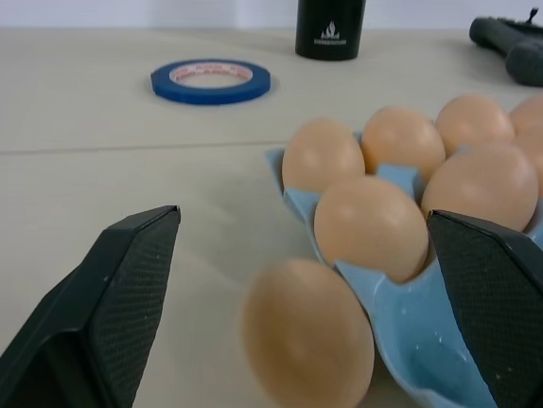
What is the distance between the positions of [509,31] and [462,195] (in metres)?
0.428

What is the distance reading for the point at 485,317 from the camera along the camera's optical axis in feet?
0.249

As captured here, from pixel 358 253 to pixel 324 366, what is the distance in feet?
0.135

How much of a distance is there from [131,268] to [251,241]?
112mm

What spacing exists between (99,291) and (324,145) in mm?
130

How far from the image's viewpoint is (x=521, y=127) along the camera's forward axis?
0.205m

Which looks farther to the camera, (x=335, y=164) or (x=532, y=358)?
(x=335, y=164)

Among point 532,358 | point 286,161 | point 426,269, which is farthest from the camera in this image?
point 286,161

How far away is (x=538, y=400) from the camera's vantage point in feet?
0.201

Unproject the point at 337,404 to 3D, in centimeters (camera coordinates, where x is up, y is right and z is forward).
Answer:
(-5.7, 1.8, 10.5)

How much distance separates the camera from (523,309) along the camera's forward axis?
0.065 m

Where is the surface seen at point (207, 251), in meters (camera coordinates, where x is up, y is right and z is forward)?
(-0.022, -0.030, 0.176)

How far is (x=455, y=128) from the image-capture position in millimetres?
196

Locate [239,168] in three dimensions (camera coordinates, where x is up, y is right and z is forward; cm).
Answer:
(2.3, -2.0, 23.6)

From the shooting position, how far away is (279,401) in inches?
4.38

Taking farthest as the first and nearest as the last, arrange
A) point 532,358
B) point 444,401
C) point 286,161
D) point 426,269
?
point 286,161
point 426,269
point 444,401
point 532,358

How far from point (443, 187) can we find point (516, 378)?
3.91 inches

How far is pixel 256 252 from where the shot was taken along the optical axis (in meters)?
0.176

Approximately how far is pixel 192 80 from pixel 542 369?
0.363 metres

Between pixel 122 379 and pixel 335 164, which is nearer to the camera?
pixel 122 379

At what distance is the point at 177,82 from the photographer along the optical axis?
36.1 cm

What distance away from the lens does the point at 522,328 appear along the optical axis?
0.065 meters
